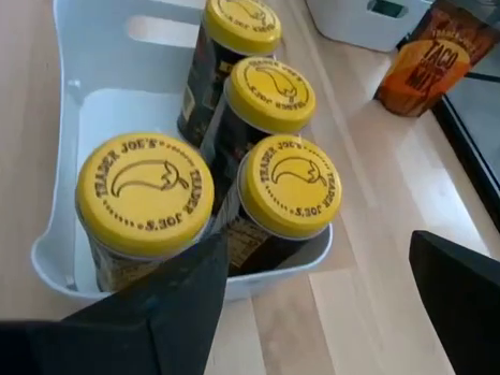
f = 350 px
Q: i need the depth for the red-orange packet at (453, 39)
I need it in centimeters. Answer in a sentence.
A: The distance from the camera to the red-orange packet at (453, 39) is 34.6 centimetres.
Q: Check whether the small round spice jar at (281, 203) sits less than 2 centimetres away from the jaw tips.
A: No
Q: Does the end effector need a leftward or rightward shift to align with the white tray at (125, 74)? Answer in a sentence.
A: Relative to my fingers, the white tray at (125, 74) is on my left.
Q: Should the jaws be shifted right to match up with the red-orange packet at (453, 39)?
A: Yes
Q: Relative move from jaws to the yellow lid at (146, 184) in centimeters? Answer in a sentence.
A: The displacement from the fingertips to the yellow lid at (146, 184) in the end-effector frame is 6.2 centimetres left, 1.3 centimetres up and 2.6 centimetres forward.
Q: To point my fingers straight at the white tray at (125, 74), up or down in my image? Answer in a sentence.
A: Going by the hand-eye camera, the hand must shift toward the white tray at (125, 74) up.
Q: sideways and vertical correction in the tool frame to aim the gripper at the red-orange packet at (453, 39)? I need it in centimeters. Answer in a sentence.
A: To center the red-orange packet at (453, 39) on the tool axis, the gripper moves 15.8 centimetres right and 7.8 centimetres up.
